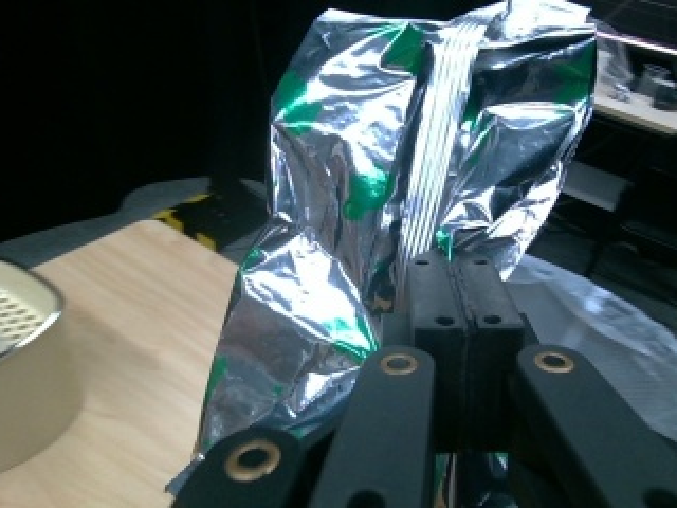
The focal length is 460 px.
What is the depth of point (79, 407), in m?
0.45
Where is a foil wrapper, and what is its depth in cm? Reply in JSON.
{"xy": [432, 111], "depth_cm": 13.0}
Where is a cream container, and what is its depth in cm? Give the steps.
Location: (20, 386)
Opposite edges: (21, 269), (21, 462)
Span in the image = 462 - 269 = 193 px
True span ≈ 17.2 cm
Depth = focal length * true span / span in the image = 460 * 17.2 / 193 = 41.0 cm
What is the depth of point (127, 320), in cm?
55.4
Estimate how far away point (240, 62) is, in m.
1.46
